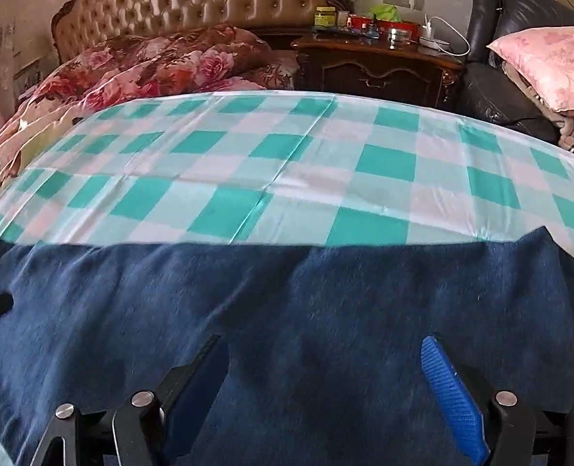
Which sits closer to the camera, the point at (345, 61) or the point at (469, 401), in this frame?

point at (469, 401)

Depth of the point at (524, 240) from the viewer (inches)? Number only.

6.4

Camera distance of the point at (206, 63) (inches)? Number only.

32.8

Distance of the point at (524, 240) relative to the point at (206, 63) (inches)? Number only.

38.4

